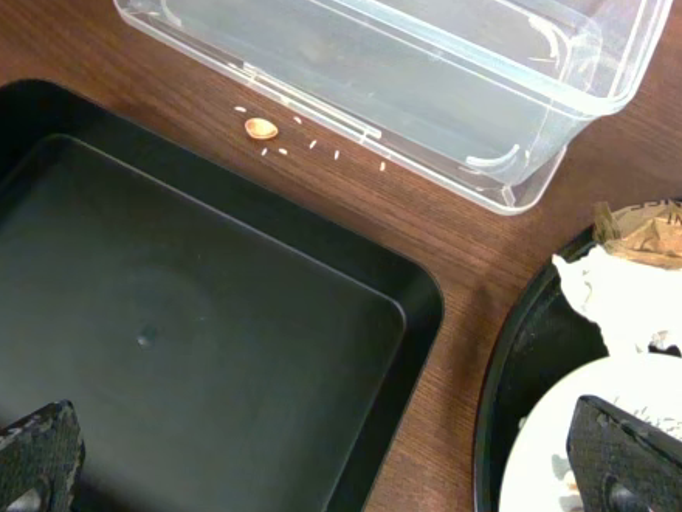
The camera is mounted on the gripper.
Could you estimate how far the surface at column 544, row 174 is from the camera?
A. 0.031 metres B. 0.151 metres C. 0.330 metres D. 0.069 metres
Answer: C. 0.330 metres
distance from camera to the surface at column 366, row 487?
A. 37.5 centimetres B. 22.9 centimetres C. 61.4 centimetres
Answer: B. 22.9 centimetres
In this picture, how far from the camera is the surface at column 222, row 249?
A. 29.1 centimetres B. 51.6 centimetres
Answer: A. 29.1 centimetres
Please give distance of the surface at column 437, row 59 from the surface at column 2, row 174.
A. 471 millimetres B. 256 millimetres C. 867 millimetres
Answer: B. 256 millimetres
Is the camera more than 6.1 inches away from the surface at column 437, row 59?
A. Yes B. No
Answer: A. Yes
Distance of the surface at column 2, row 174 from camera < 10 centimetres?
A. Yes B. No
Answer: B. No
